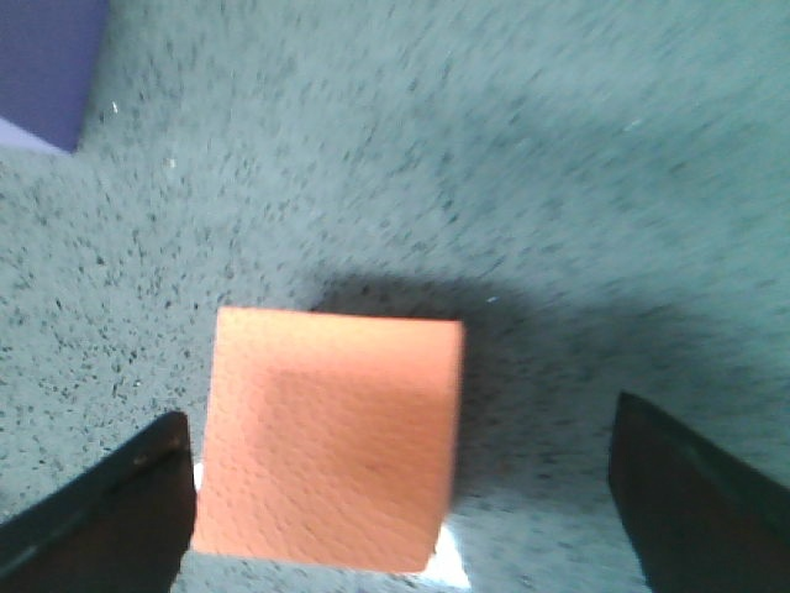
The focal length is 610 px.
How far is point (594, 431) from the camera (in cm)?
19.4
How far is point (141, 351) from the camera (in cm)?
21.5
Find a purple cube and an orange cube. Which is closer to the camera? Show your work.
Purple cube: pixel (43, 69), depth: about 20.0 cm
Orange cube: pixel (327, 437), depth: about 14.3 cm
Depths: 14.3 < 20.0
Answer: orange cube
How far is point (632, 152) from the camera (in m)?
0.204
